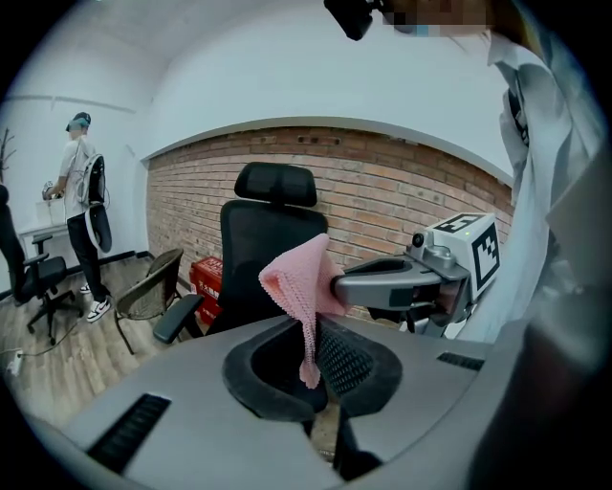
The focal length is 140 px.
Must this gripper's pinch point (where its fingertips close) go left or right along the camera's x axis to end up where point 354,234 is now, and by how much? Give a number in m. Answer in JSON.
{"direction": "right", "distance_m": 0.240}

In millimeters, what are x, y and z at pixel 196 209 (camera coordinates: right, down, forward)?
(-965, -289, 1066)

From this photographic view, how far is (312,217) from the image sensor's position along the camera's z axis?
74.1 centimetres

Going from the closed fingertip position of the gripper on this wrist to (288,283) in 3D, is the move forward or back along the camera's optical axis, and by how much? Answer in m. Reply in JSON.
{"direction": "back", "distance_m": 0.025}

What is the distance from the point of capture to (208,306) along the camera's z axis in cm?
91.9

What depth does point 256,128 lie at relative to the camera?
2.398 feet

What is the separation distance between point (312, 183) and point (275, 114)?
435 millimetres

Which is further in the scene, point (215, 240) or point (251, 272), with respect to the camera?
point (215, 240)

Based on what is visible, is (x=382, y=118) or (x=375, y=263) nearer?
(x=375, y=263)

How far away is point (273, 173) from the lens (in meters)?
0.615

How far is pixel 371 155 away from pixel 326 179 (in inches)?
10.46

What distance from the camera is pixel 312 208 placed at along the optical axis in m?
0.776

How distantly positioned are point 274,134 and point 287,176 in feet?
1.324

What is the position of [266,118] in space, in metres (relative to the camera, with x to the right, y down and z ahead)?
(-0.214, -0.651, 0.605)

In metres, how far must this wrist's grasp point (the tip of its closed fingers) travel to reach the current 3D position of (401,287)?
0.086

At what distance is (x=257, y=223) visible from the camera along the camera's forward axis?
0.700 m

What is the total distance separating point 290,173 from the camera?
0.618 metres

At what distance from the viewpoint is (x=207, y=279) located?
2.803 ft

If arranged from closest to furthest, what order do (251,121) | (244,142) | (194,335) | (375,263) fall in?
(375,263), (194,335), (251,121), (244,142)

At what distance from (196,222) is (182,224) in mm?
283

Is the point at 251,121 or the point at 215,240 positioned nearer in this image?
the point at 251,121

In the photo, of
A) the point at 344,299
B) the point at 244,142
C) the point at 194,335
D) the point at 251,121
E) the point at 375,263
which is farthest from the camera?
the point at 244,142

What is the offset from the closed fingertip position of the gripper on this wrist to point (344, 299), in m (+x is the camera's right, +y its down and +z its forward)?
(0.029, 0.003, 0.026)

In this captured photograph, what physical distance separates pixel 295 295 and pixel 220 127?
1133mm

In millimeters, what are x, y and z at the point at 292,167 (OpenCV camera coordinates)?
(-71, -354, 634)

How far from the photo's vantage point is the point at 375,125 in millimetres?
512

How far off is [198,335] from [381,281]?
2.369 ft
